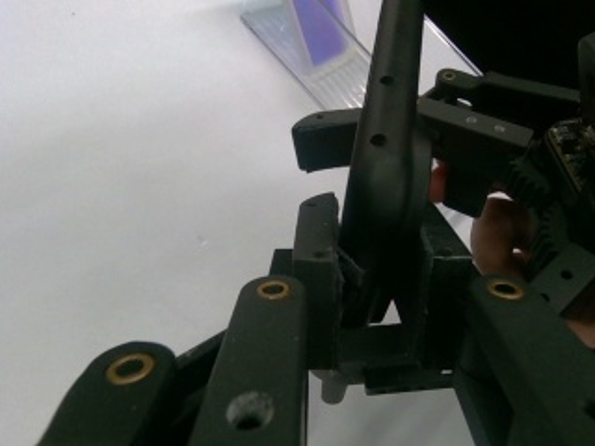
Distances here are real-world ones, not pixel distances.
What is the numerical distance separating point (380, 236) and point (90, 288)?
199mm

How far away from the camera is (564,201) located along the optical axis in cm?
13.0

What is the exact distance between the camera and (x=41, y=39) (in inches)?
11.37

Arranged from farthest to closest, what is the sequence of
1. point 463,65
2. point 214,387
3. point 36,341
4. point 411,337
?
point 463,65, point 36,341, point 411,337, point 214,387

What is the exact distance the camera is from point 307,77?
1.187ft

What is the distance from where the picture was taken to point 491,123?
0.480 ft

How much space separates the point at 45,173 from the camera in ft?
0.818

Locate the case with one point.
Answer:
(383,175)

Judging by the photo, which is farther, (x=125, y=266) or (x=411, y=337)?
(x=125, y=266)

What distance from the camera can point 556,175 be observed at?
0.434 ft

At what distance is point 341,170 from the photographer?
32.9 centimetres

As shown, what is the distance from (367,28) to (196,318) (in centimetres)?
34.9

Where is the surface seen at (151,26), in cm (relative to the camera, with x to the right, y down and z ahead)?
(-11.6, -15.6, 32.7)

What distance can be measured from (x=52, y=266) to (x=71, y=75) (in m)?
0.139

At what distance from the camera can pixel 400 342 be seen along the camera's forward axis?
8.7cm

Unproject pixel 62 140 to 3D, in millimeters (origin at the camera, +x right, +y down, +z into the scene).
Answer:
(-147, -52, 262)

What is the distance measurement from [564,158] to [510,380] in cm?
10.8
